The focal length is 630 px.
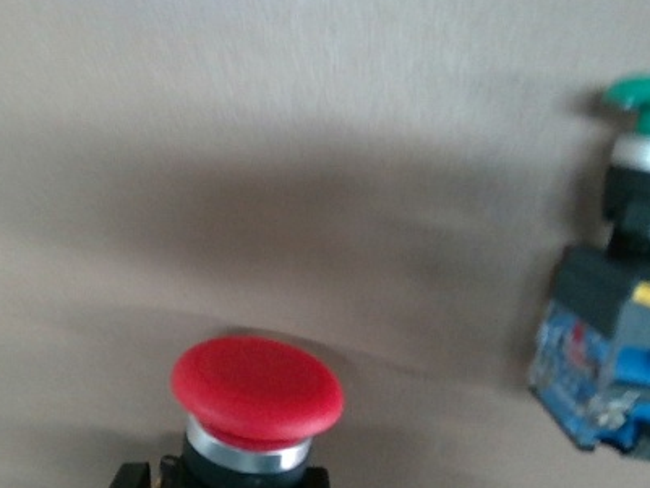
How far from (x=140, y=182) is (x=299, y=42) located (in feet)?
0.174

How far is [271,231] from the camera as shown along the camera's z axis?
0.162m

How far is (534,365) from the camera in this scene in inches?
6.45

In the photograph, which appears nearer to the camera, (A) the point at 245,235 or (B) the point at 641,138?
(B) the point at 641,138

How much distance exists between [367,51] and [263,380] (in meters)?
0.082

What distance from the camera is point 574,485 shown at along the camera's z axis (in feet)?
0.573

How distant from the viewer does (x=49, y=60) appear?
155 millimetres

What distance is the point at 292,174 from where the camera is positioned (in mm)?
160

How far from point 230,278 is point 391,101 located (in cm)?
6.0

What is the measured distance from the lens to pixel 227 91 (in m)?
0.156

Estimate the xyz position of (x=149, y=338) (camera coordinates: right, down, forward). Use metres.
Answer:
(-0.048, 0.026, 0.168)

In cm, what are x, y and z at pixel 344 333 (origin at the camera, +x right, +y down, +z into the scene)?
(0.5, 2.4, 16.7)

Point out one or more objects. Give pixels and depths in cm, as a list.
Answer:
- red cap (258, 385): 13.6 cm

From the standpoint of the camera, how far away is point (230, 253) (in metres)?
0.164

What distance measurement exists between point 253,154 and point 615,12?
90mm

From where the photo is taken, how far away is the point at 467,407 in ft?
0.560

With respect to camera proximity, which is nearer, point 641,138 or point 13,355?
point 641,138
